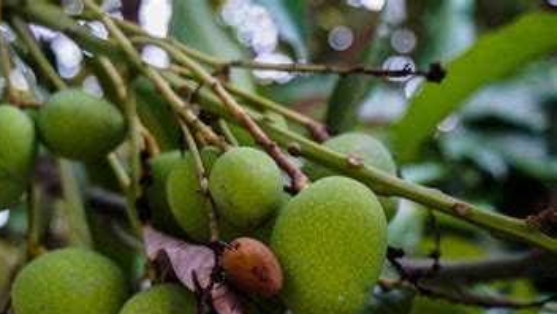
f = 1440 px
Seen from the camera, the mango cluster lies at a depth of sixty-one centimetres.
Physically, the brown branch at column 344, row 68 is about ten centimetres in length.
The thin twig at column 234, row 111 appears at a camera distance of sixty-three centimetres.
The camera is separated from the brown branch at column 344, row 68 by seventy centimetres.
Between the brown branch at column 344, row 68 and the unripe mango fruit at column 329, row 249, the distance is fourteen centimetres.
